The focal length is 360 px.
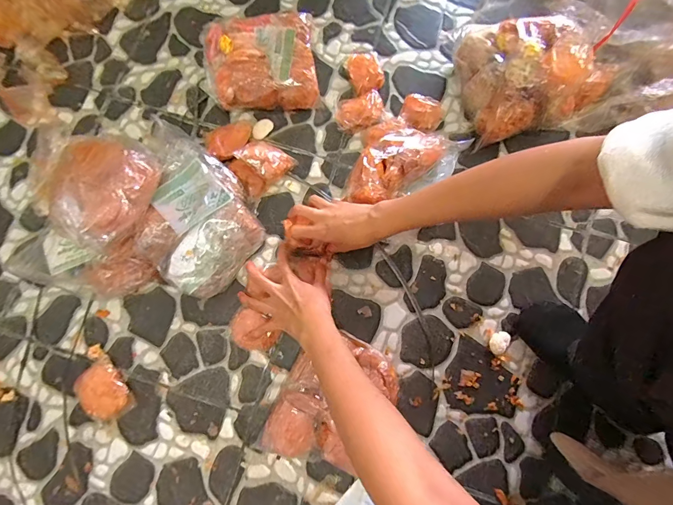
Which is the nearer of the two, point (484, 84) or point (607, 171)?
point (607, 171)

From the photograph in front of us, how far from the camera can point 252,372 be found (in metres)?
0.51

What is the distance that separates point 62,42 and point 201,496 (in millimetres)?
741

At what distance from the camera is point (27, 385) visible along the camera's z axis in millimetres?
498

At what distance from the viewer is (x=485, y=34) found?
523 millimetres

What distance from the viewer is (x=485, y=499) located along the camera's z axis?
46.4 cm

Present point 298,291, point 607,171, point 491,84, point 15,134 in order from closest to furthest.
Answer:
point 607,171
point 298,291
point 491,84
point 15,134

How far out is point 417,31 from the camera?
0.60 m

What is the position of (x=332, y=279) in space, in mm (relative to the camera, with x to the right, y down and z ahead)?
(-6, 41, 535)

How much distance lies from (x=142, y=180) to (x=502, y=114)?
1.645ft

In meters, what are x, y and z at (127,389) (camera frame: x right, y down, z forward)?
(-0.291, 0.191, 0.494)

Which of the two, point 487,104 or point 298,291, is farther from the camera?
point 487,104

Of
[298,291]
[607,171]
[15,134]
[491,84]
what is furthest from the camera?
[15,134]

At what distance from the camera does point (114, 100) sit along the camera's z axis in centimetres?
57.8

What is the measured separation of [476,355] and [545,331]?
105 millimetres

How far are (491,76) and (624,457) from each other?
1.789ft

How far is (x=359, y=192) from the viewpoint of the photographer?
50.5cm

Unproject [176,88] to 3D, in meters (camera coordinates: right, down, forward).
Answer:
(-0.265, -0.272, 0.589)

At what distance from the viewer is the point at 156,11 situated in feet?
1.98

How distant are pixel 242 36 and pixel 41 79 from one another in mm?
332

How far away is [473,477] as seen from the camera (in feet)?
1.55

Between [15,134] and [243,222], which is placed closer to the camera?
[243,222]

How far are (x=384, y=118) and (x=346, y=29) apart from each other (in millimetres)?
185
